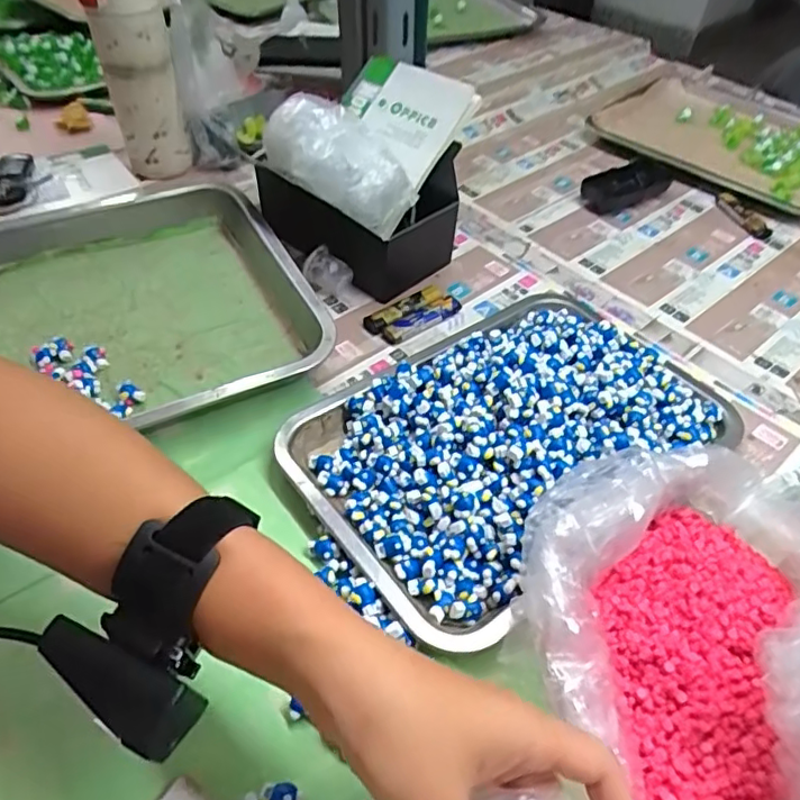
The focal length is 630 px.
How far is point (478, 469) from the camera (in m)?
0.429
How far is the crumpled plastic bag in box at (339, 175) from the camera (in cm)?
56.9
